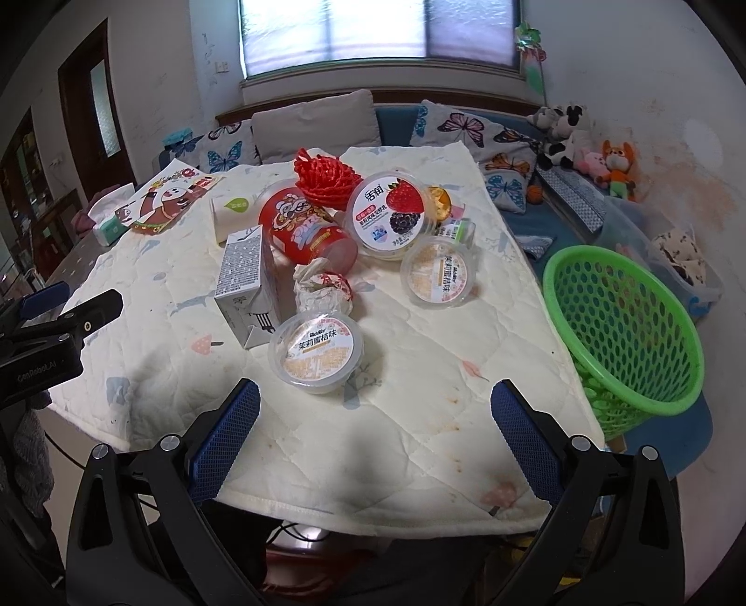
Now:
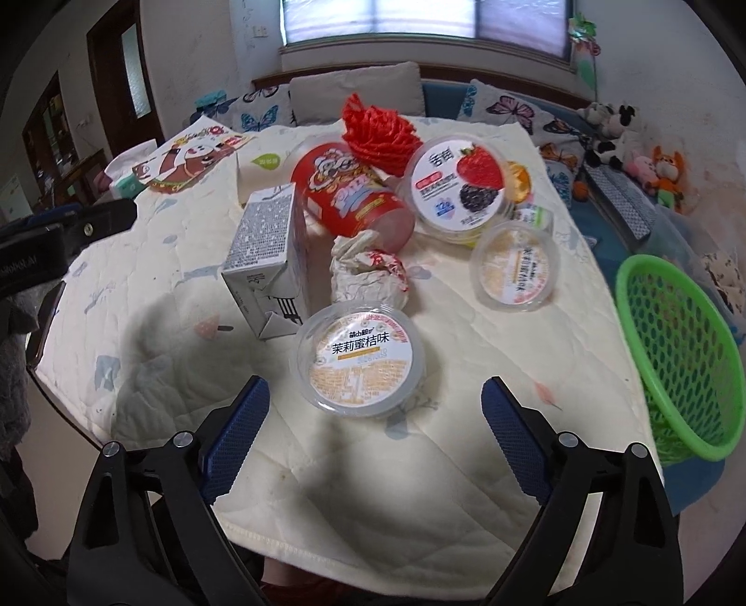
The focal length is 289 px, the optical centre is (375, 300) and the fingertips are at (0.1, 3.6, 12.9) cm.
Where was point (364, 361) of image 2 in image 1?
[320, 351]
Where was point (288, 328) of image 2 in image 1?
[266, 338]
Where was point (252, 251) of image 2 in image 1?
[235, 281]
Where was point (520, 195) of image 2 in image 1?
[443, 214]
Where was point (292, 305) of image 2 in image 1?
[267, 318]
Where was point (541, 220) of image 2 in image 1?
[465, 231]
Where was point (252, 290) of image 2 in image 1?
[237, 309]
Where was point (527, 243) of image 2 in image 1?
[447, 252]
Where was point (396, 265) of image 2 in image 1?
[340, 282]
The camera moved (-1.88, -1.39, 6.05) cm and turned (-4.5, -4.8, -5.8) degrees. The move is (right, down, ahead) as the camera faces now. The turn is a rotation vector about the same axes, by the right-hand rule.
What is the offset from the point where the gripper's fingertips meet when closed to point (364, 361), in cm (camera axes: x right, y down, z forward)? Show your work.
In image 1: (320, 351)
Lens distortion: small
Without the rotation = (320, 351) rotated by (4.5, 4.8, 5.8) degrees = (342, 323)
Parallax in y = 323 − 361 = -38 px
Pixels from centre = 323 − 300 = 23 px
Depth = (focal length × move down − pixels from centre × move ahead) / parallax = (289 × (-1.39) − 23 × 6.05) / (-38) = (-401.71 − 139.15) / (-38) = -540.86 / (-38) = 14.2 cm
Right of the camera = (x − centre x) × depth / focal length = (364 − 375) × 14.2 / 289 = -0.5 cm
Down from the camera = (y − centre y) × depth / focal length = (361 − 300) × 14.2 / 289 = 3.0 cm
From the fingertips = (right, down, depth) − fingertips = (-0.5, 3.0, 14.2) − (0.1, 3.6, 12.9) = (-0.6, -0.6, 1.3) cm
If I closed now, would that point be between the fingertips? maybe
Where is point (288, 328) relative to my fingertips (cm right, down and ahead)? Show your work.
In image 1: (266, 338)
Lens distortion: small
Without the rotation = (266, 338) rotated by (4.5, 4.8, 5.8) degrees = (291, 305)
Parallax in y = 305 − 328 = -23 px
Pixels from centre = 305 − 300 = 5 px
Depth = (focal length × move down − pixels from centre × move ahead) / parallax = (289 × (-1.39) − 5 × 6.05) / (-23) = (-401.71 − 30.25) / (-23) = -431.96 / (-23) = 18.8 cm
Right of the camera ≈ -5.9 cm
Down from the camera ≈ 1.9 cm
From the fingertips = (right, down, depth) − fingertips = (-5.9, 1.9, 18.8) − (0.1, 3.6, 12.9) = (-6.0, -1.7, 5.9) cm
If I closed now, would that point be between the fingertips? no
